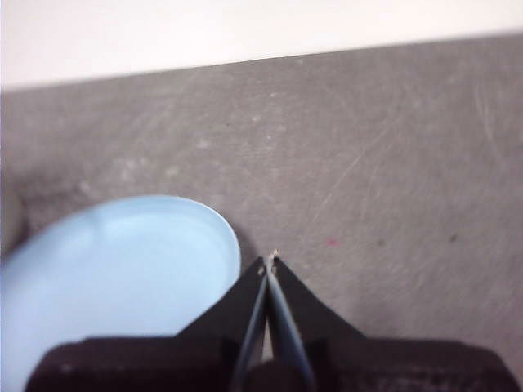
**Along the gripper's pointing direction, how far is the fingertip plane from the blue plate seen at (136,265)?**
5.9 inches forward.

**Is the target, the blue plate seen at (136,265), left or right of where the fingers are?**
Pretty sure it's left.

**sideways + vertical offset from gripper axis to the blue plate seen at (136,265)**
It's 4.3 inches left and 3.7 inches down in the gripper's frame.

